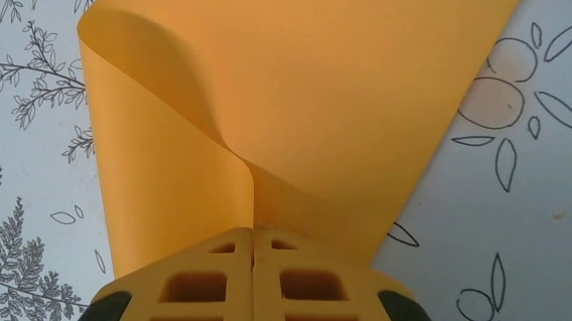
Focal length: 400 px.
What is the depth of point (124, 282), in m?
0.07
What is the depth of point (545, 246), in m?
0.08
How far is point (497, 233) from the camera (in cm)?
8.0
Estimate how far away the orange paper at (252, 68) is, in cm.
10.6
